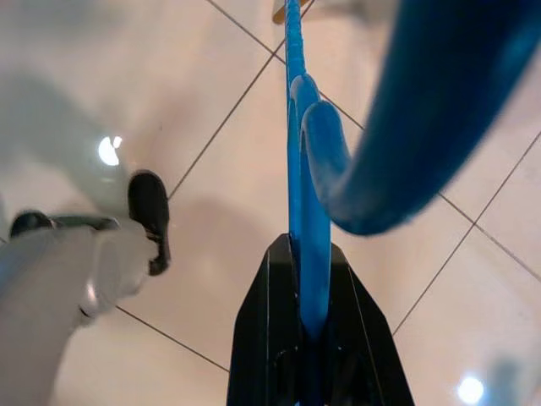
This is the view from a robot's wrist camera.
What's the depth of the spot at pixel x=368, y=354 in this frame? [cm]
Approximately 6.4 cm.
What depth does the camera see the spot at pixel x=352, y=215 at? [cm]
That's 5.5 cm.
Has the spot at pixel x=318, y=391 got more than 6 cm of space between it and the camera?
yes
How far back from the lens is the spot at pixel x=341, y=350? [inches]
2.5 in or so.
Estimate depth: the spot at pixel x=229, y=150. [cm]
It's roughly 64.4 cm from the lens.
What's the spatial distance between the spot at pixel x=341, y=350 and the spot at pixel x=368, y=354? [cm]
0.5 cm or so.
